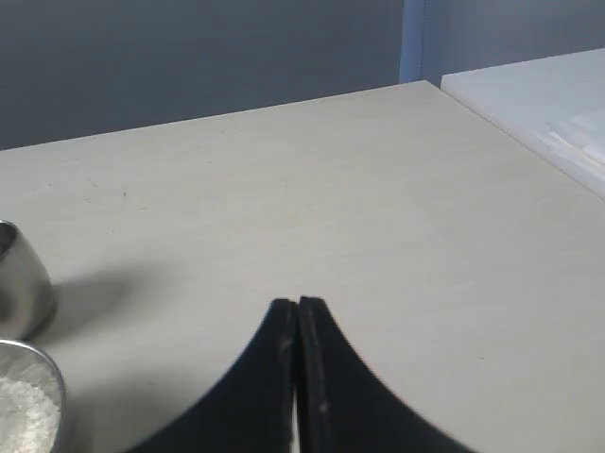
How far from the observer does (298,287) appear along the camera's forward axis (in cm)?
36.4

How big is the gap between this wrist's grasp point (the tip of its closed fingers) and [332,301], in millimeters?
234

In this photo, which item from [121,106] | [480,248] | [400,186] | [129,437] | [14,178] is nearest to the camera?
[129,437]

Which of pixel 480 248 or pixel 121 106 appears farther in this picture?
pixel 121 106

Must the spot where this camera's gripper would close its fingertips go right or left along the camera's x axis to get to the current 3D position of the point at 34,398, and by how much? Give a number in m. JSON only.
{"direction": "left", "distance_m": 0.144}

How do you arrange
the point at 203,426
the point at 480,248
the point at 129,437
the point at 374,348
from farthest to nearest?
1. the point at 480,248
2. the point at 374,348
3. the point at 129,437
4. the point at 203,426

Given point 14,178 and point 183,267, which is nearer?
point 183,267

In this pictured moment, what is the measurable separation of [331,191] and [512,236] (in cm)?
17.2

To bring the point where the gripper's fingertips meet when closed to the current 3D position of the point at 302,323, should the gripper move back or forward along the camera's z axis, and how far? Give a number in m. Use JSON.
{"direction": "back", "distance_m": 0.020}

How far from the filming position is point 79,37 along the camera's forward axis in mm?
707

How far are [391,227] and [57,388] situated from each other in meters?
0.281

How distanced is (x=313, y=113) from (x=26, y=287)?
408 mm

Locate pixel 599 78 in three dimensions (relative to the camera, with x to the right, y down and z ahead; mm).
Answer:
(394, -170, 621)

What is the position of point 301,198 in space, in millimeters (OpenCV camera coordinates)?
(0, -8, 465)

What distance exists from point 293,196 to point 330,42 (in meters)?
0.504

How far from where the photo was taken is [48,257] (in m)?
0.419

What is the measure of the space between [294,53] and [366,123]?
326mm

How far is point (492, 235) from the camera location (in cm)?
39.5

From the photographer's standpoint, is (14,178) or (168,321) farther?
(14,178)

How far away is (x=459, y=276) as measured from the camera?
360 millimetres

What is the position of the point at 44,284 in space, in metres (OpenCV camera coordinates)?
(-0.195, 0.059, 0.358)

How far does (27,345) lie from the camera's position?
25.2 centimetres

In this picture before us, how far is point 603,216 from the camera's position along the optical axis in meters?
0.401

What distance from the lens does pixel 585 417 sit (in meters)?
0.263

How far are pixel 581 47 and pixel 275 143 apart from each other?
37.62 inches

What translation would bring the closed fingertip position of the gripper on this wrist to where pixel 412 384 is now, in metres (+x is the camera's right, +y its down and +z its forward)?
(0.069, 0.078, 0.169)

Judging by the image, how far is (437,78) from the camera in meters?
1.015
